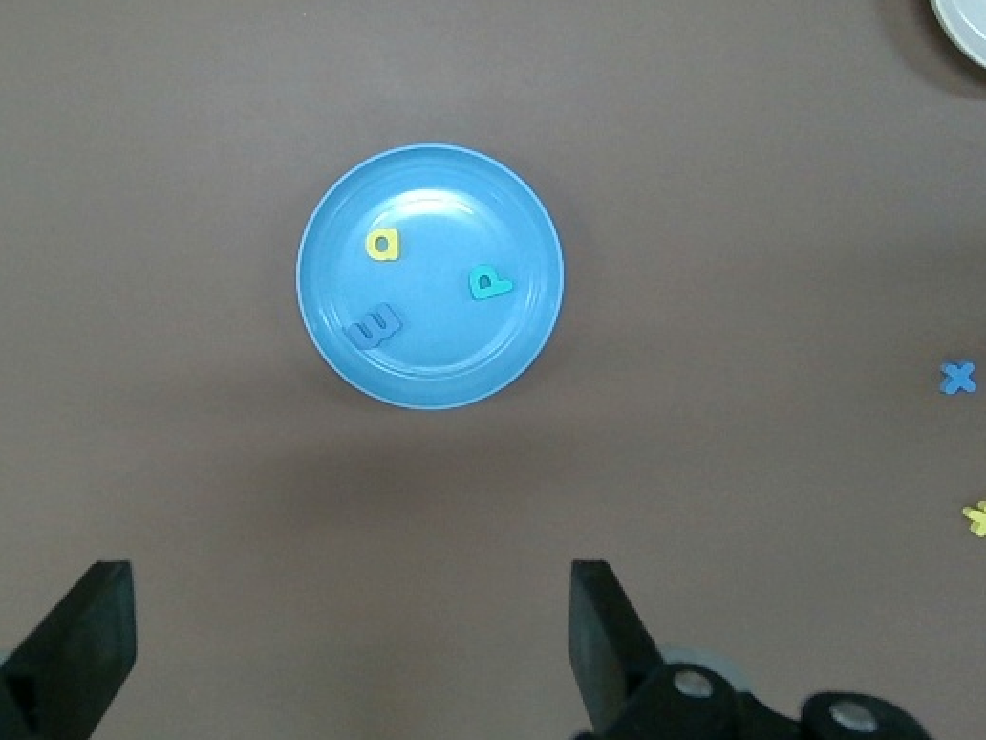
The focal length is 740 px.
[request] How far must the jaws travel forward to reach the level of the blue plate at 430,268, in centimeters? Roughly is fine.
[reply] 41 cm.
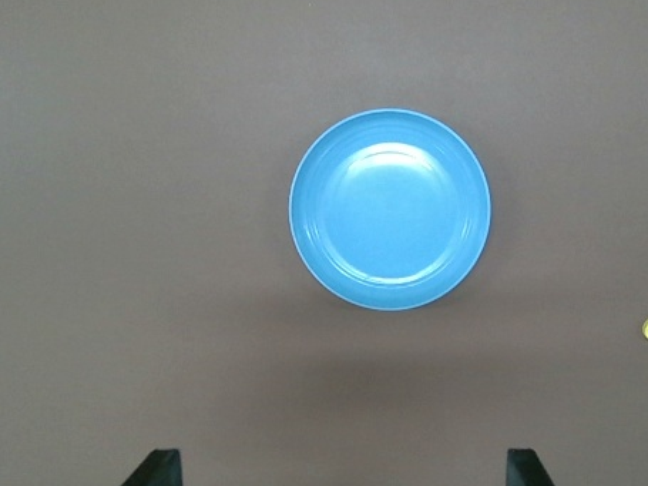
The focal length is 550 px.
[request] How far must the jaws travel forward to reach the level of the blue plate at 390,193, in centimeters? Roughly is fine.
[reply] 40 cm.
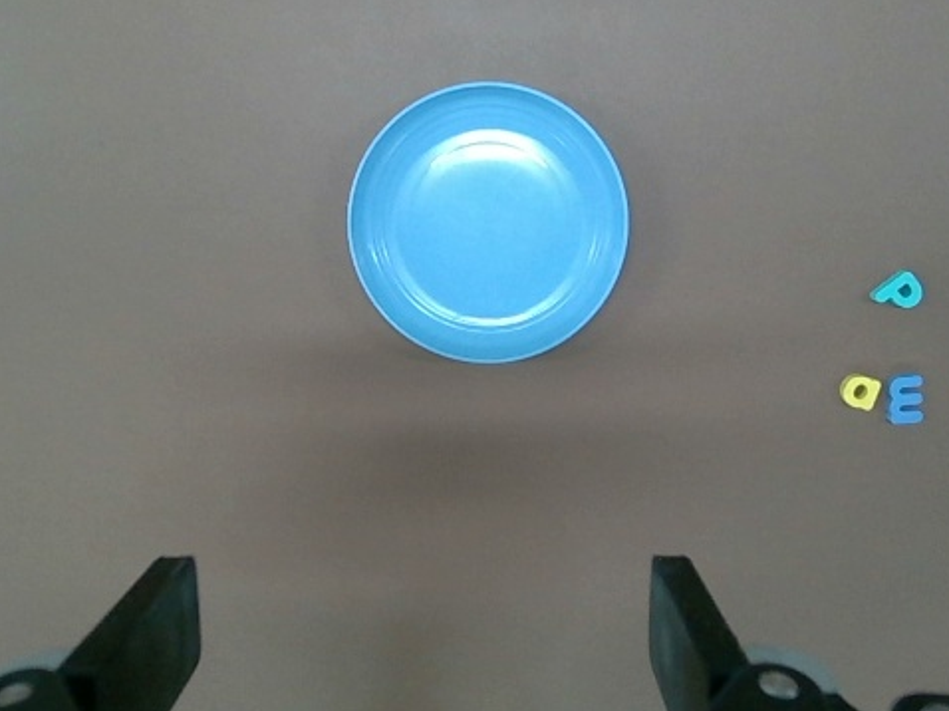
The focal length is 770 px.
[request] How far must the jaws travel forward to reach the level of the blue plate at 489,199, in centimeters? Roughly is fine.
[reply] 40 cm.
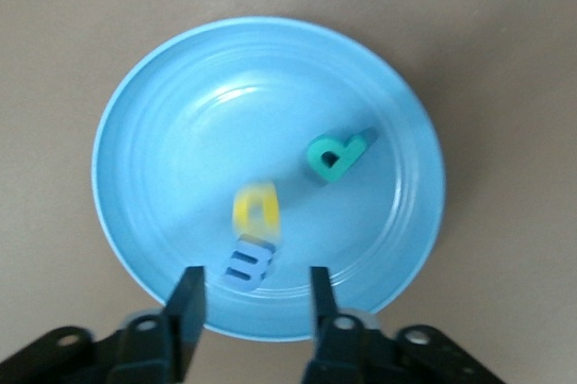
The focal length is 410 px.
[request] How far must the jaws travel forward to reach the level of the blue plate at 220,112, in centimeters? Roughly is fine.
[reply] 8 cm.
